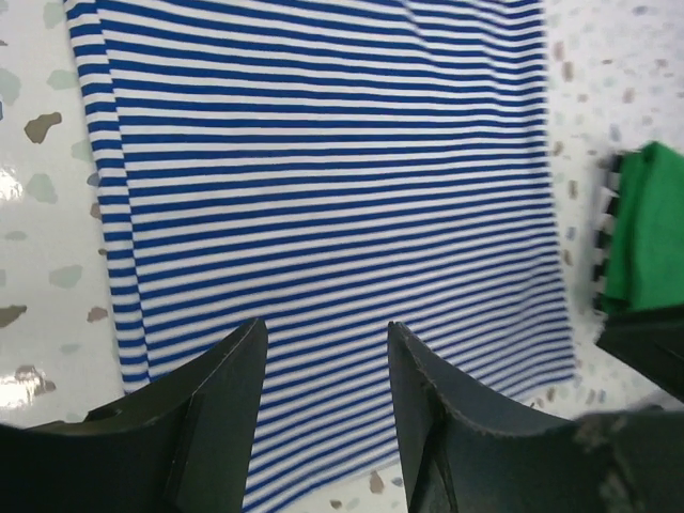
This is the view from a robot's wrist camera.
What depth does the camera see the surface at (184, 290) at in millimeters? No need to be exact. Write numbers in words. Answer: Two hundred forty-five millimetres.
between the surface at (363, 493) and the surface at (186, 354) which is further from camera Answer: The surface at (363, 493).
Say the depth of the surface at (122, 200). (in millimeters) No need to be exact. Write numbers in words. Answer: Two hundred twenty-seven millimetres.
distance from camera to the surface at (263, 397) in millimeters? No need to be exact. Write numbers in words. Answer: Two hundred seventy-three millimetres.
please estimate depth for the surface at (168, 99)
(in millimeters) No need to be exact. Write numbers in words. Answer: Two hundred thirty-seven millimetres.
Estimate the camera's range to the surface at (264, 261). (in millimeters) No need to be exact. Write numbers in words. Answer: Two hundred seventy millimetres.
